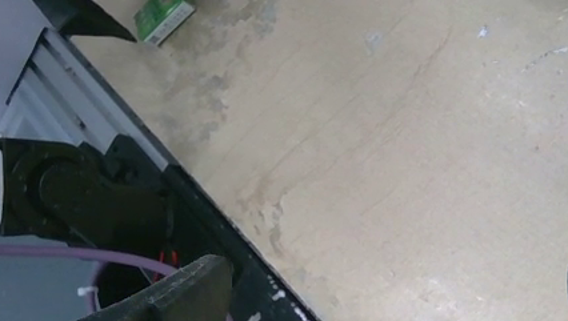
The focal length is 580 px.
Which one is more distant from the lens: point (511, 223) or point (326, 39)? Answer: point (326, 39)
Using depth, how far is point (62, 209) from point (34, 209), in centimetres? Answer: around 1.6 cm
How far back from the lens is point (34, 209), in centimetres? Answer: around 41.3 cm
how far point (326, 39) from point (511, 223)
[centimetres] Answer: around 20.4 cm
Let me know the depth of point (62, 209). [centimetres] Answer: around 42.1 cm
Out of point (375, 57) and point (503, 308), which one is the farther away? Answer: point (375, 57)
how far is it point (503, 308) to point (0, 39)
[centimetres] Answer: around 58.6 cm
